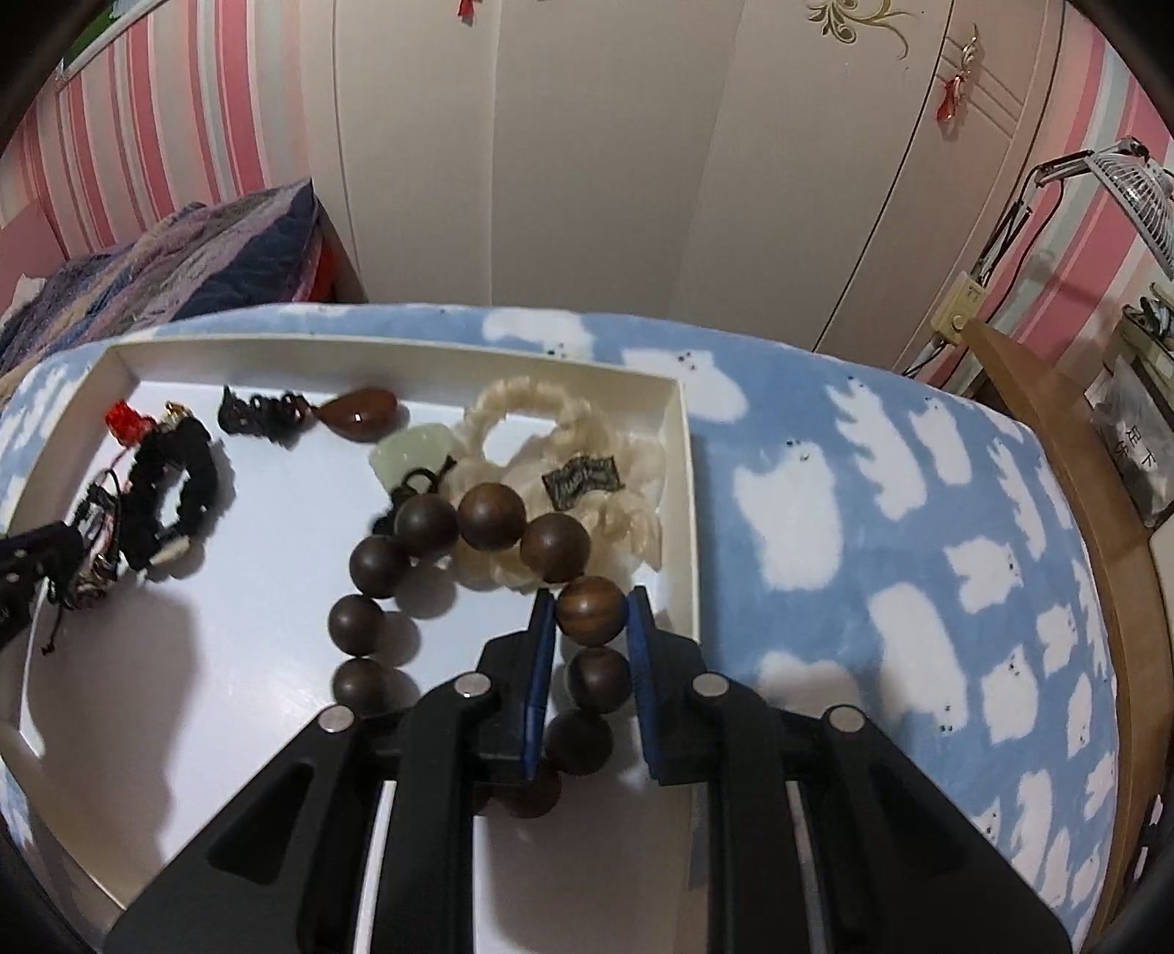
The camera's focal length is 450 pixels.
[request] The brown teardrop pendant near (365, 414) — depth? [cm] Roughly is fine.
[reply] About 17 centimeters.
